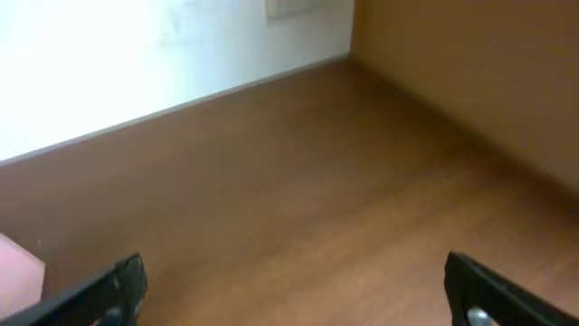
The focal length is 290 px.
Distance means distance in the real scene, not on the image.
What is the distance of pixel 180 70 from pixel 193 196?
29.8 cm

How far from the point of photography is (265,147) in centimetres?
53.4

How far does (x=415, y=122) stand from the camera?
1.857 ft

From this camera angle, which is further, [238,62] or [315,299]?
[238,62]

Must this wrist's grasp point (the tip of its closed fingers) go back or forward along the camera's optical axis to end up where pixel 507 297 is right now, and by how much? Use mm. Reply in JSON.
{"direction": "back", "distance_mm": 30}

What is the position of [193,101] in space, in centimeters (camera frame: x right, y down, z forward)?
(-20.9, -13.4, 65.3)

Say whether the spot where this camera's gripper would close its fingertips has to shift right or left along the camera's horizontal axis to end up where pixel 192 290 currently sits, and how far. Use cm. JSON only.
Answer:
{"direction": "left", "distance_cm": 11.6}

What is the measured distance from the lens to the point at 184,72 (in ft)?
2.025

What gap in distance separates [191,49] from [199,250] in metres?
0.410

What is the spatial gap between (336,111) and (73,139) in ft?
1.728

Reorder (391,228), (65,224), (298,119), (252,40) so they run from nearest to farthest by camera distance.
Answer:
(391,228) → (65,224) → (298,119) → (252,40)

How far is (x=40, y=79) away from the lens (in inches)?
19.89

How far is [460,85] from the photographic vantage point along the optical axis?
54.3 cm

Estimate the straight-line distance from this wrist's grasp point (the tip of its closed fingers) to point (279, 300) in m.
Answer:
0.281

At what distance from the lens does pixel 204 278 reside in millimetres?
367

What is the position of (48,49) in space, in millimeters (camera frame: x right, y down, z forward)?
(-400, -189, 487)

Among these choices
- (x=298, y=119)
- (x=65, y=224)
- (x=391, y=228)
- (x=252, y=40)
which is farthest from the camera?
(x=252, y=40)

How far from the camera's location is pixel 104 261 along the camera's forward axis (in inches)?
15.30

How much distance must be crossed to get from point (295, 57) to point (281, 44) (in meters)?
0.052

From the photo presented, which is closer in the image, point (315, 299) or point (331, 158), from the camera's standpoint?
point (315, 299)

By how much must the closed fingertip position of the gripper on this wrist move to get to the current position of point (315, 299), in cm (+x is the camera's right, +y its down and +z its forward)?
(3.4, 12.6, 24.9)

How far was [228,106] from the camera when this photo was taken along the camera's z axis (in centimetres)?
63.1

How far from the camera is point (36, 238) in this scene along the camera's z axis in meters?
0.418

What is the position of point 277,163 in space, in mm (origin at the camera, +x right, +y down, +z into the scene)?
(-16, 3, 504)

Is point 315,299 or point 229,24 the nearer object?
point 315,299

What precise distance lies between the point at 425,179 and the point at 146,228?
431 millimetres

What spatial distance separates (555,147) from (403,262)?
0.308 m
